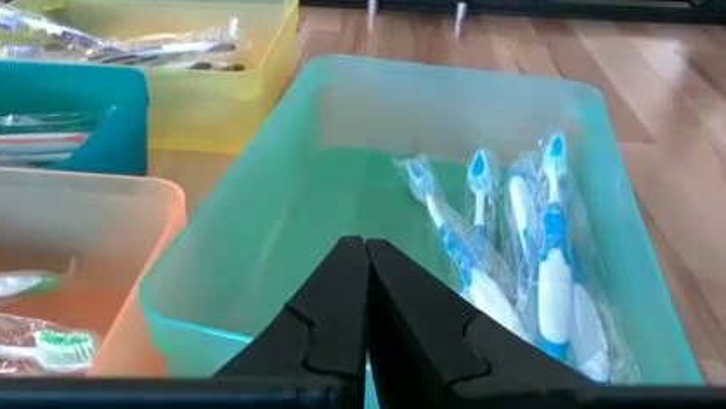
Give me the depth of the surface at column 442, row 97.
0.394 meters
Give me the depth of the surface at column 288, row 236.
0.340 meters
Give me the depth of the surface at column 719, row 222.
0.377 meters
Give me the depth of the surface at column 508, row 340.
0.069 meters
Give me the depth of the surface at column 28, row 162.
0.324 meters
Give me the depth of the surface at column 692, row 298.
0.319 meters
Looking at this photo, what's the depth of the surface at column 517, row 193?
0.342 meters
